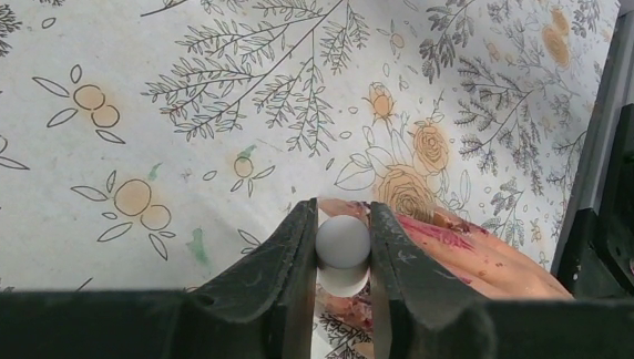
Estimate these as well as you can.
Question: depth of point (344, 155)
Answer: 22.0 centimeters.

Question: Depth to point (96, 45), please.
Answer: 16.9 centimeters, roughly.

Question: Can you estimate how far point (261, 83) is from point (211, 242)?
Answer: About 7.2 centimeters apart.

Question: Distance of point (203, 256) from the lens?
Answer: Close to 17.0 centimeters.

Question: what is distance between point (252, 225) and point (96, 45)
Answer: I'd say 8.4 centimeters.

Question: distance from camera to point (211, 242)?
Answer: Roughly 17.2 centimeters from the viewpoint.

Question: Give me the depth of point (509, 8).
Answer: Roughly 36.3 centimeters.

